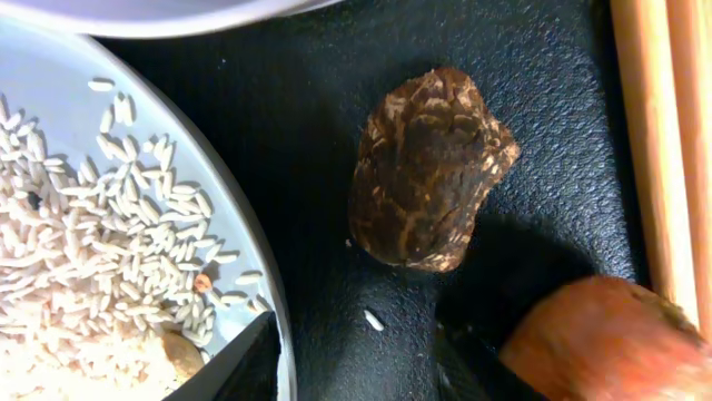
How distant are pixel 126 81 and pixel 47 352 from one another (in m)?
0.078

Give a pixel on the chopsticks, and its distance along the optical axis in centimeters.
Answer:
[668, 145], 7.2 centimeters

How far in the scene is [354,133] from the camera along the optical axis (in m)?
0.088

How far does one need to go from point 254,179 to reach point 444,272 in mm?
55

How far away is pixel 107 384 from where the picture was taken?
0.337 feet

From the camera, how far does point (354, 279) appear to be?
0.320 ft

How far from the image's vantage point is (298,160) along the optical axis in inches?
3.61

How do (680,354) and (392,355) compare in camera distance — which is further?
(392,355)

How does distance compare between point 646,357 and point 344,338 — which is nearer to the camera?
point 646,357

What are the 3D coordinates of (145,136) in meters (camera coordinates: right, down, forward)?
(-0.055, -0.017, 0.094)

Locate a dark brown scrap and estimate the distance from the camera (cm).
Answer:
[428, 167], 6.5 cm

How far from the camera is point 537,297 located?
90 millimetres

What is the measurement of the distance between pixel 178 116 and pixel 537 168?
8.8 cm

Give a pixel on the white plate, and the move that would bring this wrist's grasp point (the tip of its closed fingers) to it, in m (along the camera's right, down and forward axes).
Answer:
(240, 241), offset (-0.030, -0.023, 0.002)

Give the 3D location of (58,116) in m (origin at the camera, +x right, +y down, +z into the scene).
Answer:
(-0.080, -0.023, 0.095)

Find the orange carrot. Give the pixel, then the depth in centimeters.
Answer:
[606, 341], 6.9 centimeters

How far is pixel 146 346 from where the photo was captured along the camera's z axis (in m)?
0.102

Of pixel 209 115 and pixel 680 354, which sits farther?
pixel 209 115

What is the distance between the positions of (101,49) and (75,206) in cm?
4.3

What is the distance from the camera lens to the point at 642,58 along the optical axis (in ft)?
0.228

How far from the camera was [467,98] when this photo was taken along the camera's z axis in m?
0.071
